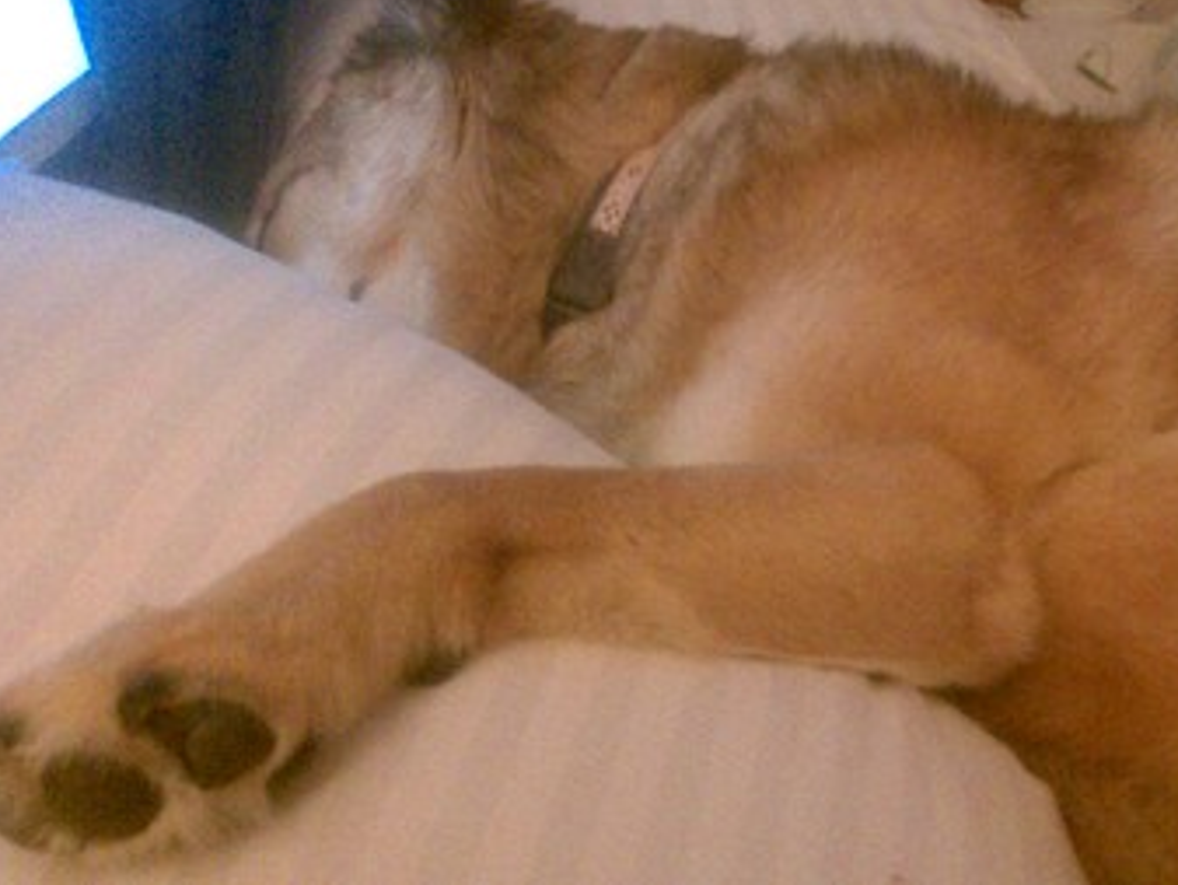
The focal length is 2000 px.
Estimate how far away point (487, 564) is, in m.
0.99
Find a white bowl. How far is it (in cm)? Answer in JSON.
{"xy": [1081, 5], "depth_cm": 241.3}
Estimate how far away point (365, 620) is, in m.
0.95
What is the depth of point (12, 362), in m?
0.93
